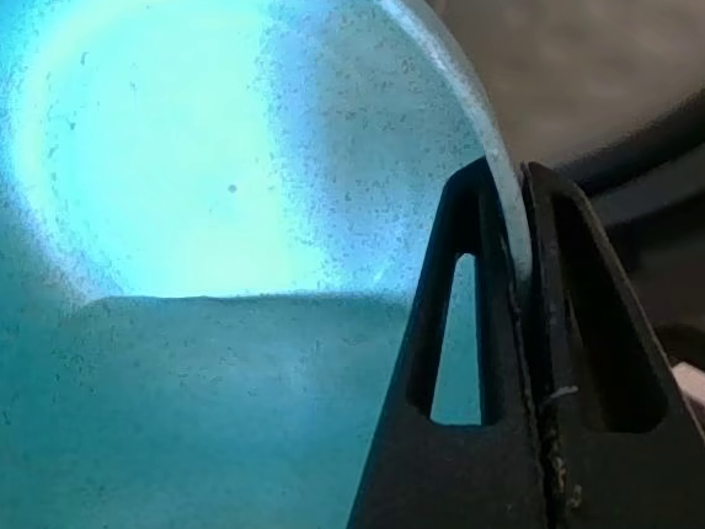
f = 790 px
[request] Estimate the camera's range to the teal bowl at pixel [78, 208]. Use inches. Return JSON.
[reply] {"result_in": 6}
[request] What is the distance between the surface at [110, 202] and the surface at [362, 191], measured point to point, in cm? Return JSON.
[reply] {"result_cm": 5}
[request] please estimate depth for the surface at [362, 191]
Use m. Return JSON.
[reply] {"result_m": 0.16}
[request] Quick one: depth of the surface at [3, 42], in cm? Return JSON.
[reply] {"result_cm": 14}
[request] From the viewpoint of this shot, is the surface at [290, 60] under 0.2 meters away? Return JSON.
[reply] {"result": true}
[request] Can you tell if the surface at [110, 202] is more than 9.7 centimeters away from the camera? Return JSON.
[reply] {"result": true}
